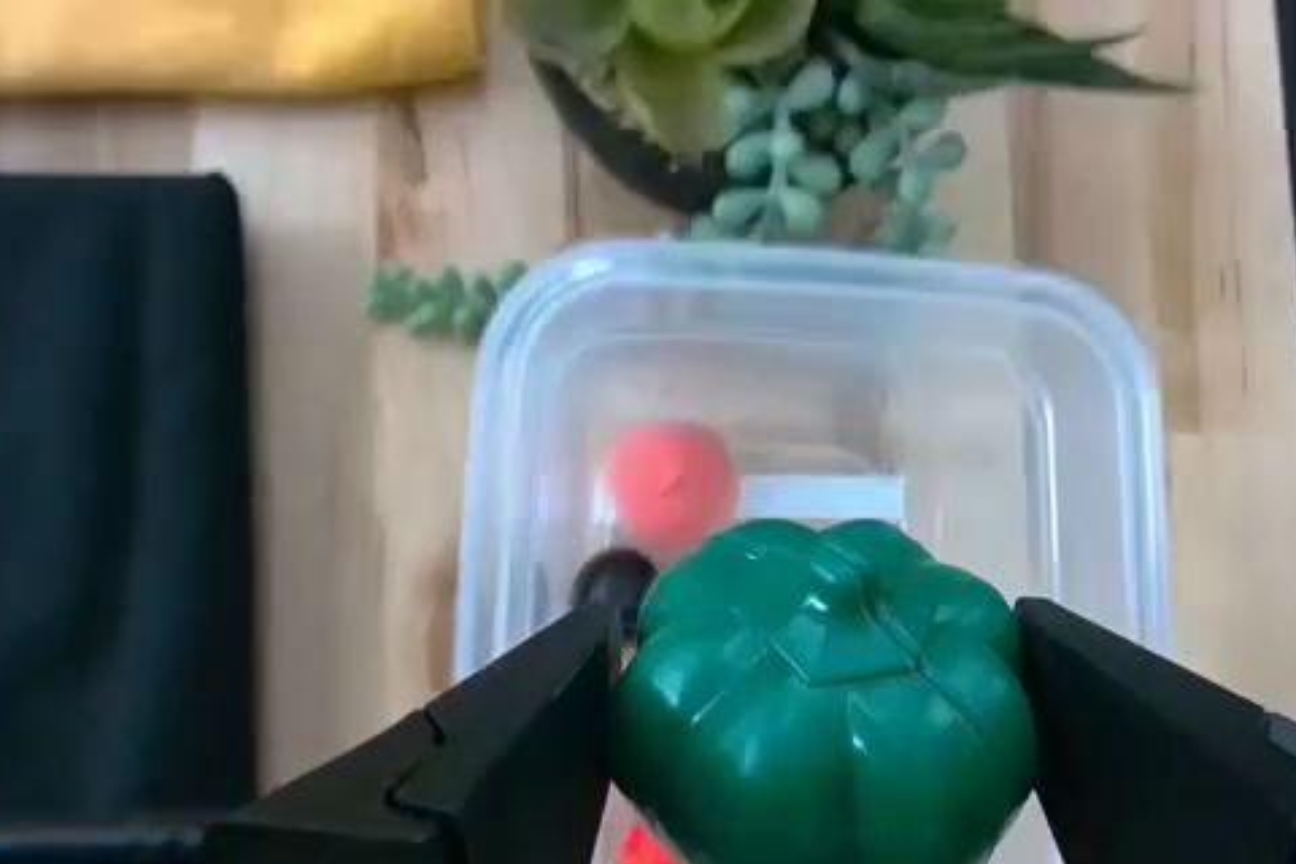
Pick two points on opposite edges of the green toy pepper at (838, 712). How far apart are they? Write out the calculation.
Real span: about 4.4 cm
Endpoints: (667, 838), (998, 596)
Apparent span = sqrt((998 - 667)^2 + (838 - 596)^2) = 410 px
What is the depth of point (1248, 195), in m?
0.274
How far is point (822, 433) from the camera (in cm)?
24.7
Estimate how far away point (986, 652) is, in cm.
9.3
